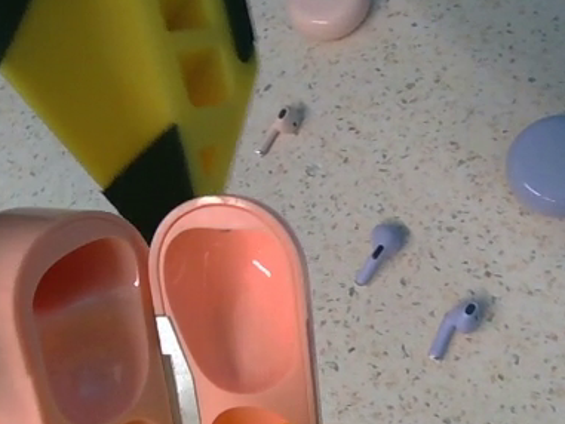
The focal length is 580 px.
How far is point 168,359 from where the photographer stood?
88mm

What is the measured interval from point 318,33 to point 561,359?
8.52 inches

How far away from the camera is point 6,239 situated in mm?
77

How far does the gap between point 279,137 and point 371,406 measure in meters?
0.158

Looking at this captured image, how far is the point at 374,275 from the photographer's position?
11.53 inches

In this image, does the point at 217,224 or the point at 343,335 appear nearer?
the point at 217,224

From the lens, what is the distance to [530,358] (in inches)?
10.03

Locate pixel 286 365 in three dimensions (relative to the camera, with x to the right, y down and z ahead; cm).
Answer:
(0.1, 2.1, 8.0)

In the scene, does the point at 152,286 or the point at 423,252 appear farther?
the point at 423,252

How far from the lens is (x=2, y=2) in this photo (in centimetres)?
11.9

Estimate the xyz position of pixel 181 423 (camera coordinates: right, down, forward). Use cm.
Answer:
(-1.6, 3.3, 9.1)

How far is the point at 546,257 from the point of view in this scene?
266 millimetres

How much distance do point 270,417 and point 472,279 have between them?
0.700 ft

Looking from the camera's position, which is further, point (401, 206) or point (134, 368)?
point (401, 206)

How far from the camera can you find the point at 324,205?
1.034 ft

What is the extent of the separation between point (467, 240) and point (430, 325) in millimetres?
46

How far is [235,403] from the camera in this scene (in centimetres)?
8.4

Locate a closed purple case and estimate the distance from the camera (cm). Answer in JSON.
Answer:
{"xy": [564, 165], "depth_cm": 25.8}
